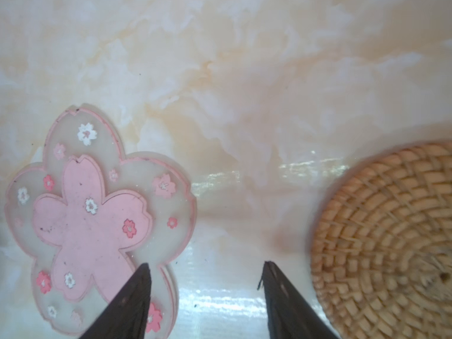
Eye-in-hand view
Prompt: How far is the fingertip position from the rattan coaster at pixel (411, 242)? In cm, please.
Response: About 9.4 centimeters.

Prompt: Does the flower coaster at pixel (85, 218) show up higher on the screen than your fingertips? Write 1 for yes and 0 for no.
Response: 1.

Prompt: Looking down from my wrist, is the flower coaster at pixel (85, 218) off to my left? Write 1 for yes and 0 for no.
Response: 1

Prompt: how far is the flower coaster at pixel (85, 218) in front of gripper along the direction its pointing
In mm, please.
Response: About 44 millimeters.

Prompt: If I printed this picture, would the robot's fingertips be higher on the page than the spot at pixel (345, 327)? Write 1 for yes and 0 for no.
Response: 1.

